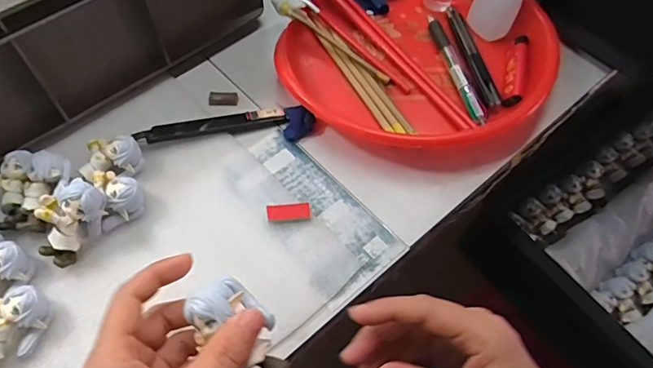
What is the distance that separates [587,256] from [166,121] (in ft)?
1.619

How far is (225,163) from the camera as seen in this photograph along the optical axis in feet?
1.270

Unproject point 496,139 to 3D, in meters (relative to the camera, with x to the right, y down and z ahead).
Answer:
(0.147, -0.037, 0.410)

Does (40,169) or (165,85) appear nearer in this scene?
(40,169)

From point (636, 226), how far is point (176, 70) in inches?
22.05

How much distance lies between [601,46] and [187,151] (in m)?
0.405

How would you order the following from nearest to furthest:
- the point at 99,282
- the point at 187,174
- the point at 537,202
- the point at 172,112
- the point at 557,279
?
1. the point at 99,282
2. the point at 187,174
3. the point at 172,112
4. the point at 557,279
5. the point at 537,202

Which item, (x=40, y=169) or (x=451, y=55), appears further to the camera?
(x=451, y=55)

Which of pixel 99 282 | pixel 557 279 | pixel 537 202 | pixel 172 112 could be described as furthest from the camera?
pixel 537 202

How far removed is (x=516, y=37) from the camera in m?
0.460

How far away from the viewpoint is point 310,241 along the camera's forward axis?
0.351 meters

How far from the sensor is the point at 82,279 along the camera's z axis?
0.327 m

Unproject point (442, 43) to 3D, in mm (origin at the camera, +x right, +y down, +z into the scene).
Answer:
(110, -134, 458)

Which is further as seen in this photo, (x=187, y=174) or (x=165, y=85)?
(x=165, y=85)

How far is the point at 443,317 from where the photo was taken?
24.8 centimetres

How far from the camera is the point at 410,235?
1.201 ft

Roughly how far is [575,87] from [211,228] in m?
0.360

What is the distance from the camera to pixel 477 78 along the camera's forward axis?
431 mm

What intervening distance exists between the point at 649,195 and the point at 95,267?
2.109 ft

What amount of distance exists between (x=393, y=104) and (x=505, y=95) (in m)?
0.102

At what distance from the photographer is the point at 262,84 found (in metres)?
0.442

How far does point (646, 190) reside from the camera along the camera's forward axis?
23.76 inches

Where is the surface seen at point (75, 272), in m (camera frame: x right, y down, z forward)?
(-0.190, 0.067, 0.329)
